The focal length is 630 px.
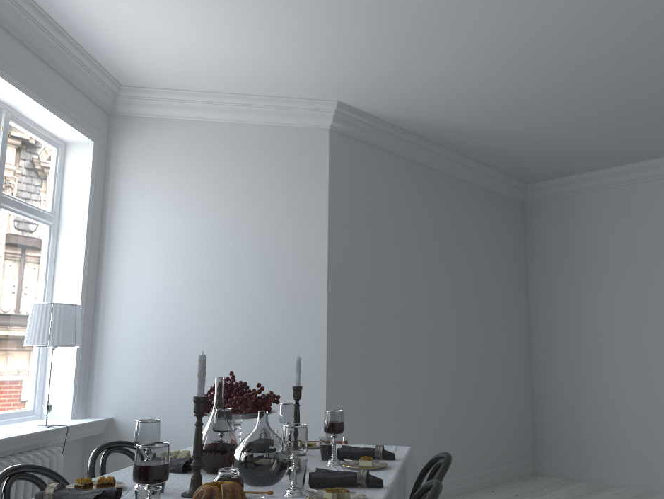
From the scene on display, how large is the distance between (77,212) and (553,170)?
4.92 metres

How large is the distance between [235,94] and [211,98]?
0.19 metres

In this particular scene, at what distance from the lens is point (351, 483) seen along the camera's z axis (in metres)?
2.08

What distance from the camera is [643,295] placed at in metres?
6.52

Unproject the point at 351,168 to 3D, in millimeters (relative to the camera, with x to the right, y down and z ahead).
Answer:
(171, -693, 5383)

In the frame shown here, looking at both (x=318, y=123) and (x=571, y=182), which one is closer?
(x=318, y=123)

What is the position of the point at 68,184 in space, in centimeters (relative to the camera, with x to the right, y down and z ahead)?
(-198, -49, 474)

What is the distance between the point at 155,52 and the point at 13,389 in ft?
8.10

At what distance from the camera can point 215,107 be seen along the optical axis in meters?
5.05

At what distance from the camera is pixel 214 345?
4.80m

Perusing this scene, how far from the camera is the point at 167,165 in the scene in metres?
4.99

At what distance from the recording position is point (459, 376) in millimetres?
6212

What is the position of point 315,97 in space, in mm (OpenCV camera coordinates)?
(-131, -1230, 5070)

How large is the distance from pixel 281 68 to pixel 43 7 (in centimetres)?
157

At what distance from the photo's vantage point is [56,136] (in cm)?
466

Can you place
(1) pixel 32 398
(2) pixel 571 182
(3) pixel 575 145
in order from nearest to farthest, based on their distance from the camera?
(1) pixel 32 398
(3) pixel 575 145
(2) pixel 571 182

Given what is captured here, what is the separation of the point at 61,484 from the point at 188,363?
9.53 ft

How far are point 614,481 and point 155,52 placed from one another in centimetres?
599

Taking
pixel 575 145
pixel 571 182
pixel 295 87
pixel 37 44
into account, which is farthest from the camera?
pixel 571 182

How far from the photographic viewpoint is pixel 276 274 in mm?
4965

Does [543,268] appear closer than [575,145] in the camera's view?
No

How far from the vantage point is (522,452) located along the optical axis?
6.94m
